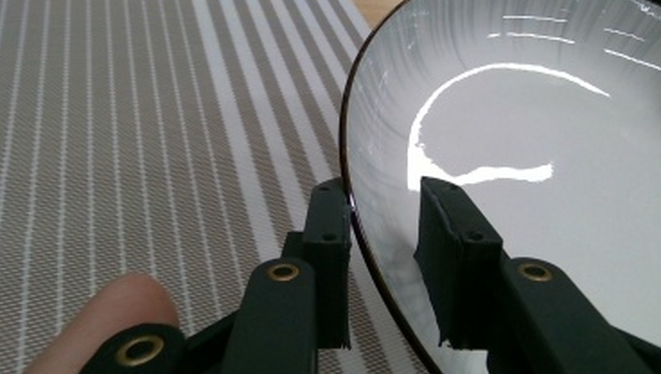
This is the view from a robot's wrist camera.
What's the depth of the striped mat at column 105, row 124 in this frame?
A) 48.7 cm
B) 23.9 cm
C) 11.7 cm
B)
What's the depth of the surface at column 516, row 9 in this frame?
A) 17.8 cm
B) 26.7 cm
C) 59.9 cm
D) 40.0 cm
A)
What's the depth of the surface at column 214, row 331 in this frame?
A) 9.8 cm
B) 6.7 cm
B)
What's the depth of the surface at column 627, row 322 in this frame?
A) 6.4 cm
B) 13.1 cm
B)
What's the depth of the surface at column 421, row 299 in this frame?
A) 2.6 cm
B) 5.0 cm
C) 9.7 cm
C)
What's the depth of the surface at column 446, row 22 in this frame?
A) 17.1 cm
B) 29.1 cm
A)
